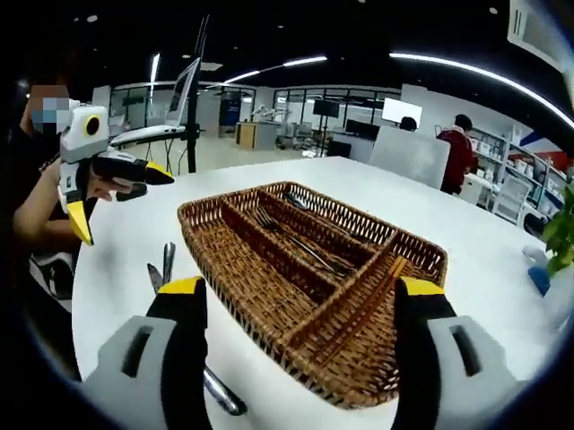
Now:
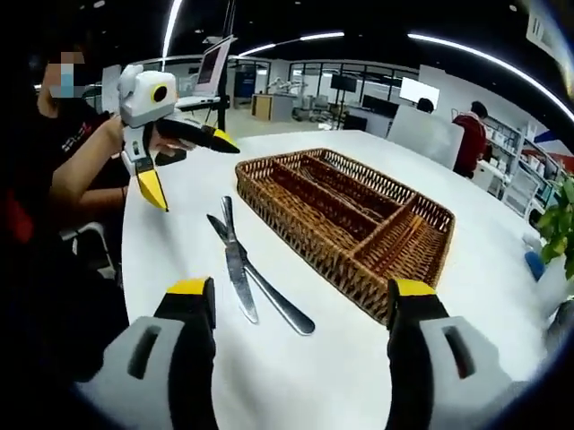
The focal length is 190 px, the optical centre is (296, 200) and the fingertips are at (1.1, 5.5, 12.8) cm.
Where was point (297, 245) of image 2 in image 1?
[231, 309]
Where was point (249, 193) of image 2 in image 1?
[189, 243]
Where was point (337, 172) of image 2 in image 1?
[297, 212]
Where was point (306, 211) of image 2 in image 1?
[254, 264]
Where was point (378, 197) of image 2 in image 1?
[346, 242]
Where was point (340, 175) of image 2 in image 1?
[300, 215]
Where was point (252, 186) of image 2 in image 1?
[188, 235]
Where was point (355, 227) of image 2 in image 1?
[311, 287]
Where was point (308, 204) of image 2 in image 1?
[258, 254]
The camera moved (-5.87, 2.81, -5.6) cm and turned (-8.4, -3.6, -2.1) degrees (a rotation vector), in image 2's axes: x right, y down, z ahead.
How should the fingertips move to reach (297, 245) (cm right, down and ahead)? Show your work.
Match in image 1: (231, 309)
Lens distortion: too large to triangulate
Estimated depth: about 23.4 cm
Right of the camera: about 0.1 cm
Down from the camera: about 5.7 cm
From the fingertips = (right, down, depth) - fingertips = (0.1, 5.7, 23.4) - (1.1, 5.5, 12.8) = (-1.0, 0.2, 10.6) cm
Between the fingers? no
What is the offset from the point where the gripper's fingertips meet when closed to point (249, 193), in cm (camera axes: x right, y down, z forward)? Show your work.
Match in image 1: (189, 243)
Lens distortion: too large to triangulate
Estimated depth: about 30.3 cm
Right of the camera: about -7.7 cm
Down from the camera: about -1.0 cm
From the fingertips = (right, down, depth) - fingertips = (-7.7, -1.0, 30.3) - (1.1, 5.5, 12.8) = (-8.8, -6.5, 17.5) cm
Between the fingers? no
